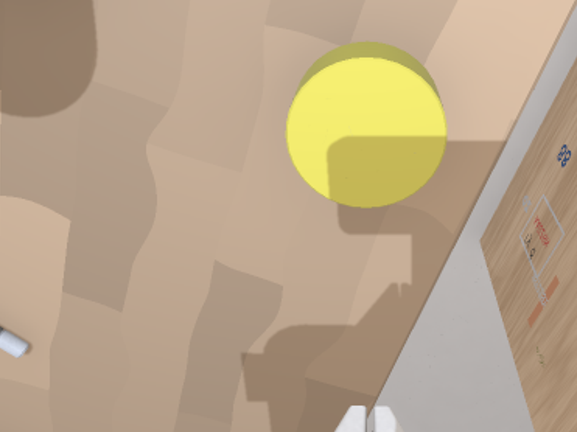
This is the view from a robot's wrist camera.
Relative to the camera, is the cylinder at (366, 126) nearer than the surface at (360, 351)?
Yes
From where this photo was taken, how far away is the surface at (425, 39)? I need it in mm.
195 millimetres
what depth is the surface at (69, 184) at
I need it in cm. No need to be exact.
24 centimetres
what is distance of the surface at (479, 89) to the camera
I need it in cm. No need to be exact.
20 centimetres
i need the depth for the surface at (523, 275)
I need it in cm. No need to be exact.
79 centimetres
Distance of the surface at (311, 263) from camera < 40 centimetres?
Yes
